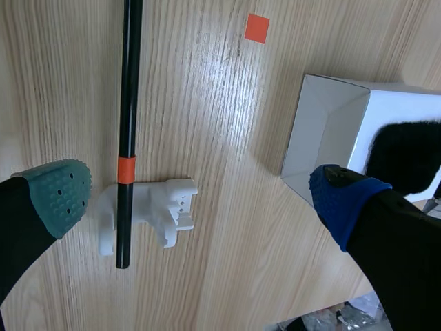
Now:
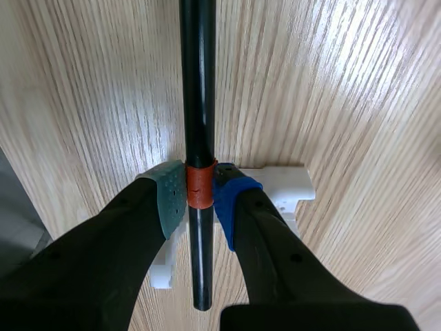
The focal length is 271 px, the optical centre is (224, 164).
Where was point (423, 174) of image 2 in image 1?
[260, 178]
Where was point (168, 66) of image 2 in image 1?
[104, 120]
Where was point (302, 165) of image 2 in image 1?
[189, 177]
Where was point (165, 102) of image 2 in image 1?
[101, 141]
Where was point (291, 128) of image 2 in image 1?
[179, 154]
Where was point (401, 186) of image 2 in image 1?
[250, 187]
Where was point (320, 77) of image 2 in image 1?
[190, 125]
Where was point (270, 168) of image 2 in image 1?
[170, 180]
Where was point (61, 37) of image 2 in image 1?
[38, 104]
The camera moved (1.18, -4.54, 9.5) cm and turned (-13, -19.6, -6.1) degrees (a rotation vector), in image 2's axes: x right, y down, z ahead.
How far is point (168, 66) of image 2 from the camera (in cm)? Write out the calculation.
In image 1: (104, 120)
Lens distortion: small
Without the rotation = (104, 120) rotated by (13, 19.6, 6.1) degrees = (208, 52)
Shift in x = 208 - 168 = 40 px
Pixels from centre = 208 - 224 = -16 px
Depth = (focal length · move right - pixels from centre · move ahead) / shift = (271 · 1.18 - (-16) · 9.5) / 40 = (319.78 - (-152)) / 40 = 471.78 / 40 = 11.8 cm
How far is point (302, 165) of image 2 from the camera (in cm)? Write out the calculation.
In image 1: (189, 177)
Lens distortion: small
Without the rotation = (189, 177) rotated by (13, 19.6, 6.1) degrees = (285, 115)
Shift in y = 115 - 165 = -50 px
Pixels from centre = 115 - 164 = -49 px
Depth = (focal length · move down - pixels from centre · move ahead) / shift = (271 · (-4.54) - (-49) · 9.5) / (-50) = (-1230.34 - (-465.5)) / (-50) = -764.84 / (-50) = 15.3 cm
